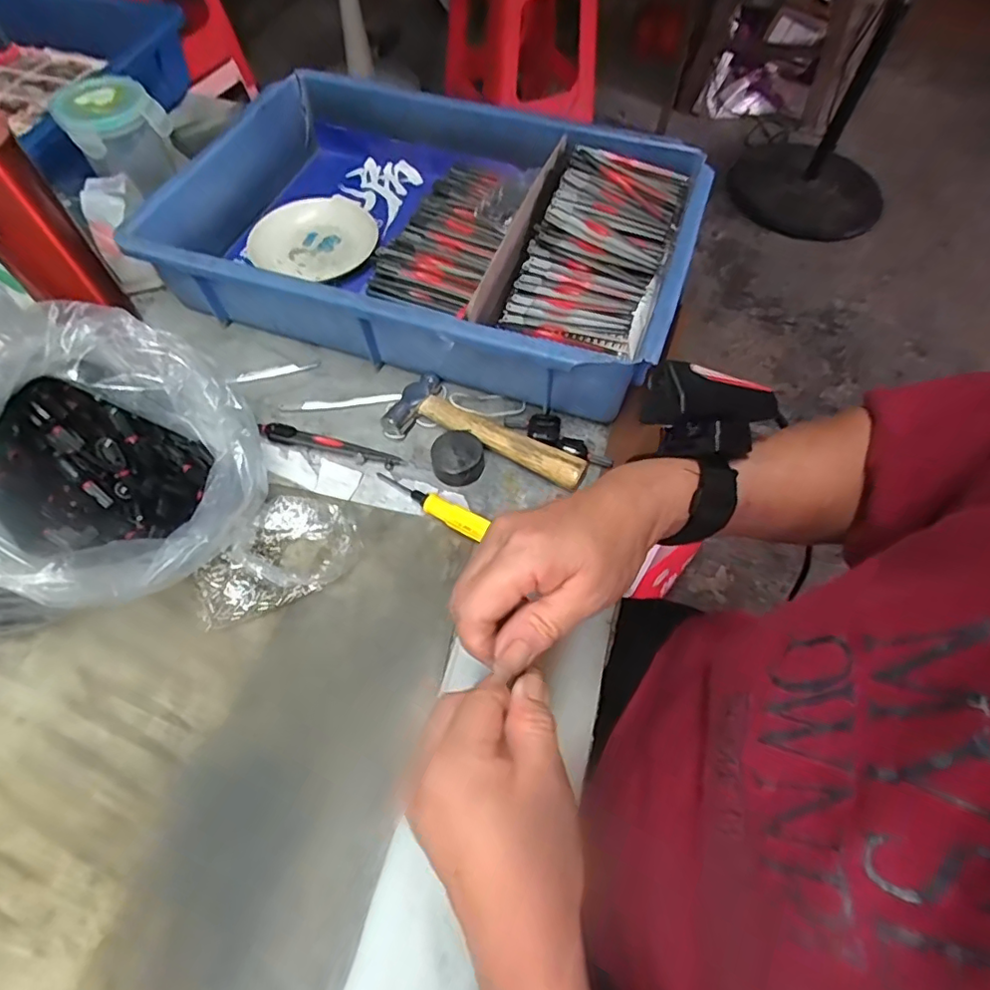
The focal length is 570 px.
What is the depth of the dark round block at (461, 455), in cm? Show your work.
Opposite edges: (456, 430), (456, 487)
Real size parallel to the image plane ≈ 4.2 cm
Size in pixels = 487 − 430 = 57 px
Depth = focal length × real size / size in pixels = 570 × 4.2 / 57 = 42.0 cm
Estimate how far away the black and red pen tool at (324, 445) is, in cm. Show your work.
Opposite edges: (259, 429), (403, 461)
Real size parallel to the image plane ≈ 11.4 cm
Size in pixels = √((403 − 259)² + (461 − 429)²) = 148 px
Depth = focal length × real size / size in pixels = 570 × 11.4 / 148 = 43.9 cm
